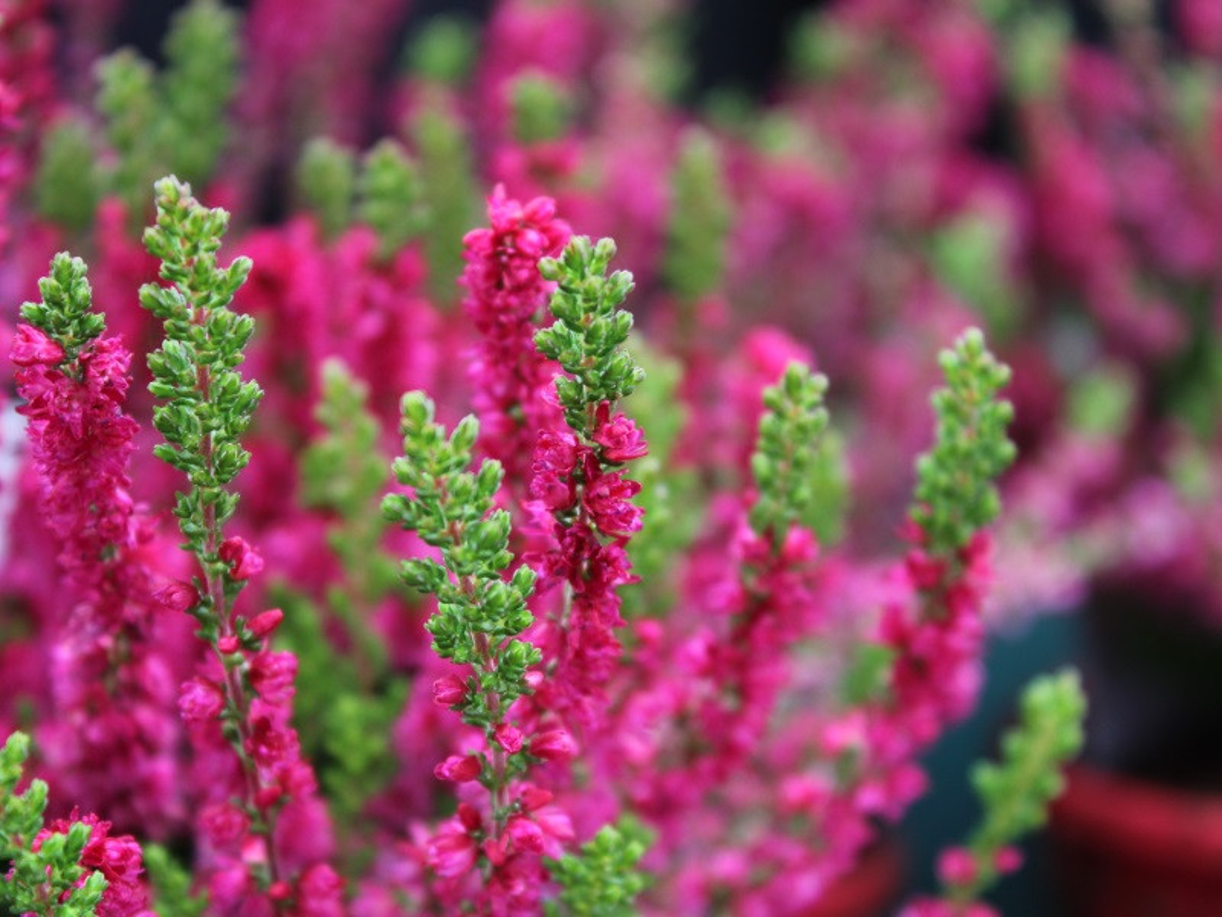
Prompt: is the green bud cluster near (x=368, y=576) nearer to camera compared to the flower cluster near (x=98, y=561)
Response: no

Prompt: is the spot at (x=196, y=130) more distant from the lens than the heather sprig near (x=200, y=379)
Response: yes

Prompt: How far is the spot at (x=206, y=317) from me, looking through this camera?
Response: 208 millimeters

